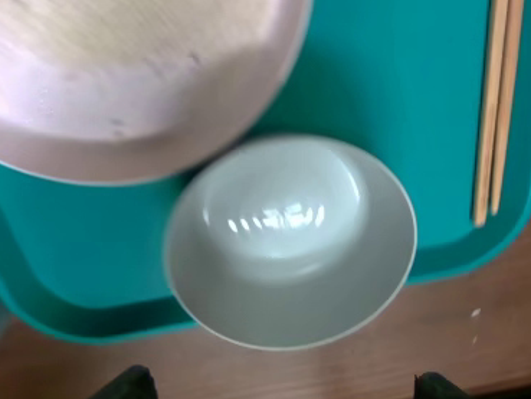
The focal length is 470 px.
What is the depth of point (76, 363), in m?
0.307
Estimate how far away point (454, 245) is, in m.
0.289
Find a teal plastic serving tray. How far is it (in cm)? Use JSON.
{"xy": [382, 88], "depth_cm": 23.6}
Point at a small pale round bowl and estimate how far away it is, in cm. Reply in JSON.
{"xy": [289, 247], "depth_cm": 27.4}
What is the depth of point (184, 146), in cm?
22.7
